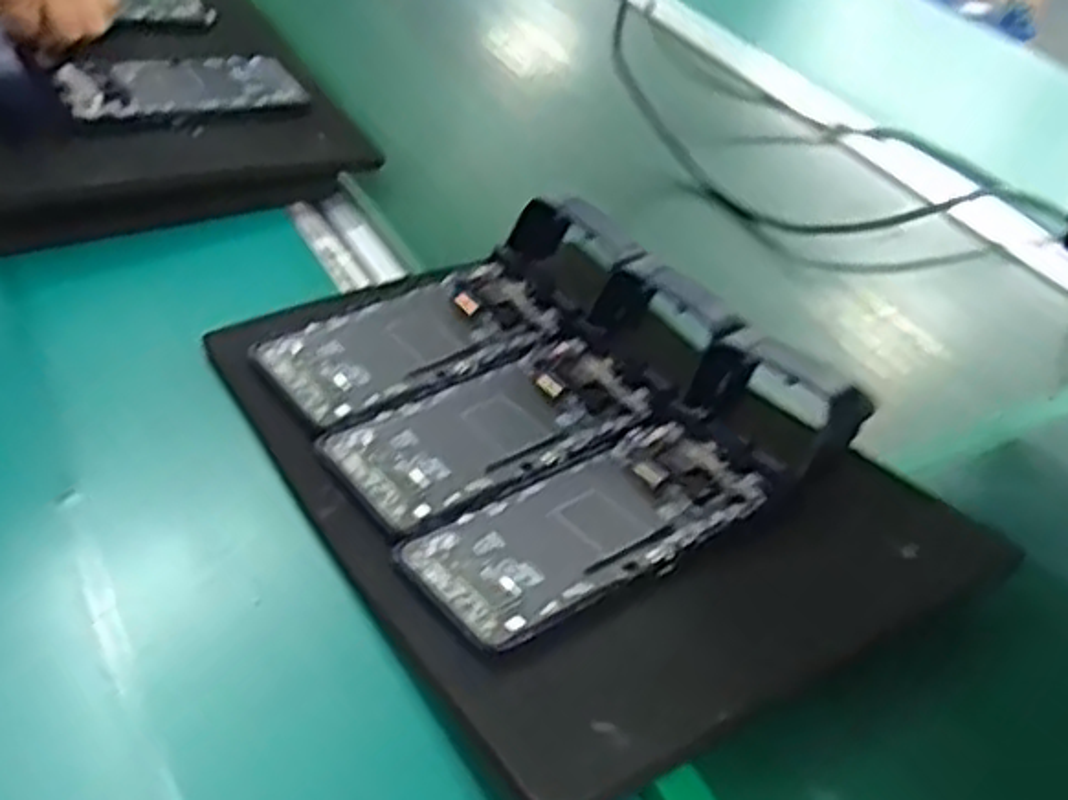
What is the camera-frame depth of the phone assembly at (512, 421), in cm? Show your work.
Opposite edges: (571, 308), (373, 513)
True size parallel to the image plane: about 14.4 cm
Size in pixels = sqrt((571 - 373)^2 + (513 - 308)^2) = 285 px
Focal length: about 1070 px
Depth = focal length * true size / size in pixels = 1070 * 14.4 / 285 = 54.1 cm
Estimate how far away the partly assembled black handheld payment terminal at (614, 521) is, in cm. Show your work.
Opposite edges: (442, 611), (757, 453)
True size parallel to the image plane: about 15.6 cm
Size in pixels = sqrt((757 - 442)^2 + (611 - 453)^2) = 352 px
Depth = focal length * true size / size in pixels = 1070 * 15.6 / 352 = 47.4 cm
